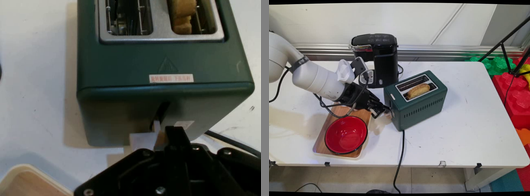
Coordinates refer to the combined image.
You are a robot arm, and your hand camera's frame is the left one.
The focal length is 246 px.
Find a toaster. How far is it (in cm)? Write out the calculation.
Location: (163, 81)
Opposite edges: (77, 73), (251, 73)
Span in pixels = 251 − 77 = 174 px
Physical span ≈ 12.3 cm
Depth = focal length × physical span ÷ span in pixels = 246 × 12.3 ÷ 174 = 17.4 cm
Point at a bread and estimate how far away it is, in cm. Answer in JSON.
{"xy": [183, 16], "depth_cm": 18.4}
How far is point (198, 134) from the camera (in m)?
0.277
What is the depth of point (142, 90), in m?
0.165
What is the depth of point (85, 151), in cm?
30.4
